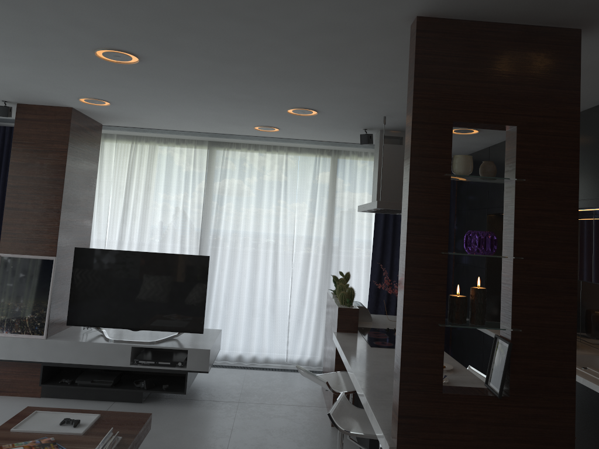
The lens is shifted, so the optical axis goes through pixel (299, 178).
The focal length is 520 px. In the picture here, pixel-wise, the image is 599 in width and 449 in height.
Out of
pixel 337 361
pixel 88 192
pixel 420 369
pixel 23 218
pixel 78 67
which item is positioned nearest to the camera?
pixel 420 369

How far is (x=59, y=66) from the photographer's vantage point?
339 centimetres

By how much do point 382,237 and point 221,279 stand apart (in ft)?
6.42

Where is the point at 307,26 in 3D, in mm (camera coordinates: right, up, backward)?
(40, 717, -2439)

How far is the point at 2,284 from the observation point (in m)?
4.50

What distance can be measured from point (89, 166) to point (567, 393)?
14.9 ft

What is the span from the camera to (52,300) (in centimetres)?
454

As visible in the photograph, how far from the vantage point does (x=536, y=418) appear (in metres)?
2.09

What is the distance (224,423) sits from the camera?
4153mm

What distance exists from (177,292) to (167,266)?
10.1 inches

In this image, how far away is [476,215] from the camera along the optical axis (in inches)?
215

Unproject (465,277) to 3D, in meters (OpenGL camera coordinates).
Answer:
(1.81, -1.08, -5.63)

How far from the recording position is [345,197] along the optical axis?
20.4ft

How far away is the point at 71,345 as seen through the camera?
14.6 ft

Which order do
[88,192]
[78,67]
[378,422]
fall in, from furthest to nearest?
1. [88,192]
2. [78,67]
3. [378,422]

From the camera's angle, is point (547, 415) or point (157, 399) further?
point (157, 399)

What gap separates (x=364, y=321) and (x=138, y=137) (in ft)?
11.2

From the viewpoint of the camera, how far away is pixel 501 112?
7.25ft

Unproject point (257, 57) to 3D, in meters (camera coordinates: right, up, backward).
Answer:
(-0.24, 0.69, -2.93)

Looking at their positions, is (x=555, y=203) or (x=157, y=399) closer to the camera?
(x=555, y=203)

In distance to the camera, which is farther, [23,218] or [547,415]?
[23,218]

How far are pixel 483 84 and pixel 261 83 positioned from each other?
1.65 meters

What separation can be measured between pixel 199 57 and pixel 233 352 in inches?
158
